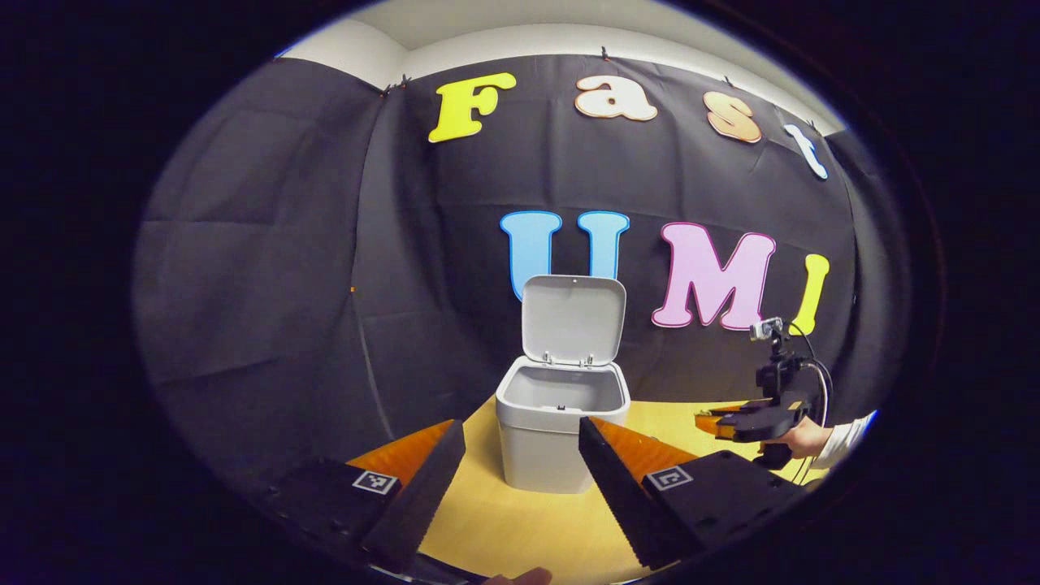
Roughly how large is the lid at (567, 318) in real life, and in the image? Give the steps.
True size ~ 20.4 cm
Opposite edges: (521, 315), (623, 323)
Size in the image = sqrt((623 - 521)**2 + (323 - 315)**2) = 102 px
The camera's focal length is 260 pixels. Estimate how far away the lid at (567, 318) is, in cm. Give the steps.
Depth = focal length * true size / size in the image = 260 * 20.4 / 102 = 52.0 cm
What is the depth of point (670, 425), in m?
0.601
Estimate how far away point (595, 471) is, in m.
0.098
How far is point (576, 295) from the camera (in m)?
0.487
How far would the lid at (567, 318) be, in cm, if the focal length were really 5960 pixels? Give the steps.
Depth = focal length * true size / size in the image = 5960 * 20.4 / 102 = 1192.0 cm
